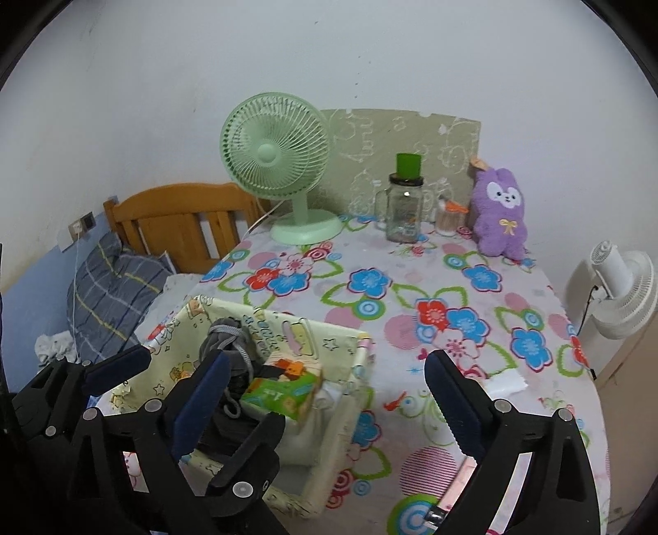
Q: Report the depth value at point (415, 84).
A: 425 millimeters
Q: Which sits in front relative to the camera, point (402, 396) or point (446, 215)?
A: Point (402, 396)
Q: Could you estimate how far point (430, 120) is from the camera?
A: 470 millimeters
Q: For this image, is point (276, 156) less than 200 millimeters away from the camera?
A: No
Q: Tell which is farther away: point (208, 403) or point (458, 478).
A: Point (458, 478)
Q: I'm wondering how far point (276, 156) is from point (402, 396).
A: 412 millimeters
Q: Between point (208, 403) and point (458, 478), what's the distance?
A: 230 millimeters
